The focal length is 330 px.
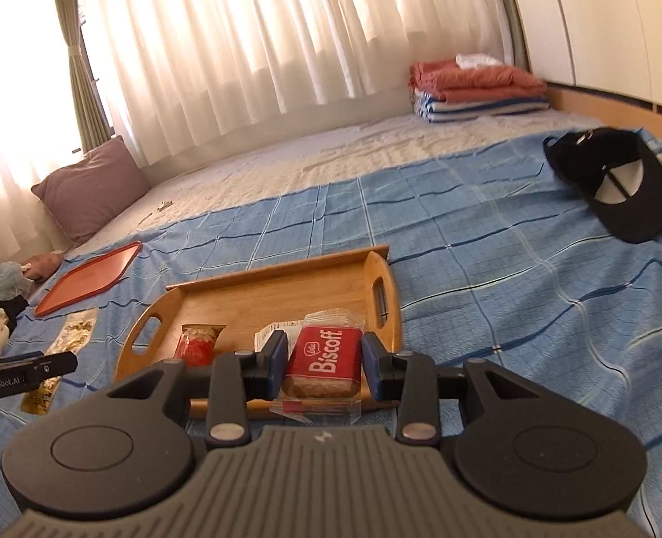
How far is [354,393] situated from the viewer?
0.117m

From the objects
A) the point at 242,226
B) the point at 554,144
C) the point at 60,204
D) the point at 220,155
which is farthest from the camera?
the point at 220,155

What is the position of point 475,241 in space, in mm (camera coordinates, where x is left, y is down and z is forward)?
(-208, -39, 441)

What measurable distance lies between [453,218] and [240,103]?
1362mm

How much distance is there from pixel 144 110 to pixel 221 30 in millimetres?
607

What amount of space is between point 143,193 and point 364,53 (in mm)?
1358

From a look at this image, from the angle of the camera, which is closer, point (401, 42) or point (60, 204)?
point (60, 204)

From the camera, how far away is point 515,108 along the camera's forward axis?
1.044 m

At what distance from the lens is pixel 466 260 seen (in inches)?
16.35

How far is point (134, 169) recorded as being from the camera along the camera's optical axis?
1.526 metres

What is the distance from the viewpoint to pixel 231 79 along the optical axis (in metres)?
1.387

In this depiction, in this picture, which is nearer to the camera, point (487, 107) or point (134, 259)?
point (134, 259)

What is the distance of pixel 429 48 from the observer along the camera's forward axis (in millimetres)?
1301

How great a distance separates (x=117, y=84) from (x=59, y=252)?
100.1 cm

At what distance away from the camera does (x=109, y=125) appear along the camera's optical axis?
148.5 centimetres

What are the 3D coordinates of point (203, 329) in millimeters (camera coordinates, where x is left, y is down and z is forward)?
(153, 74, 374)

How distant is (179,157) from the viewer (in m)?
1.601
